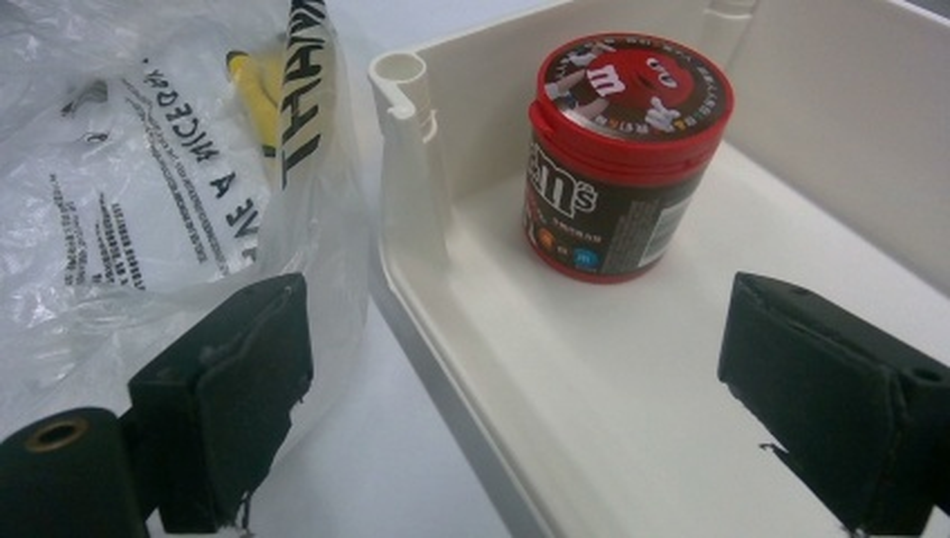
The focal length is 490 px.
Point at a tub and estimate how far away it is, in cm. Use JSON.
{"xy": [626, 158], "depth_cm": 14.8}
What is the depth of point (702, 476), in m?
0.161
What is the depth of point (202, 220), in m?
0.224
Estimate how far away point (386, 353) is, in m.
0.186
